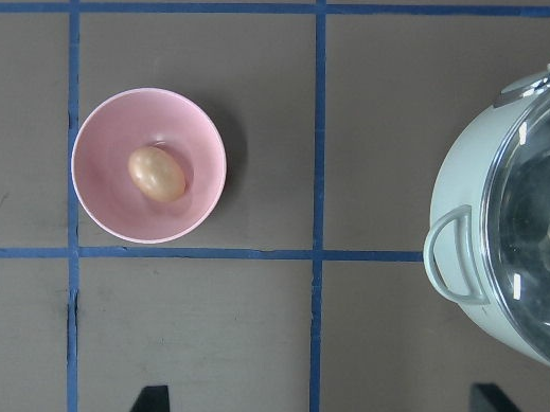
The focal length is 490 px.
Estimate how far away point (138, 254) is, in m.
0.482
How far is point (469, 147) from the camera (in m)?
0.416
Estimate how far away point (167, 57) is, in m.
0.477
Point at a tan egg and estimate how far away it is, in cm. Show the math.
Location: (156, 173)
Opposite edges: (134, 151), (179, 196)
Size in the image = √((179 - 134)² + (196 - 151)²) = 64 px
Physical size ≈ 5.8 cm
Depth = focal length · physical size / size in the image = 490 · 5.8 / 64 = 44.4 cm
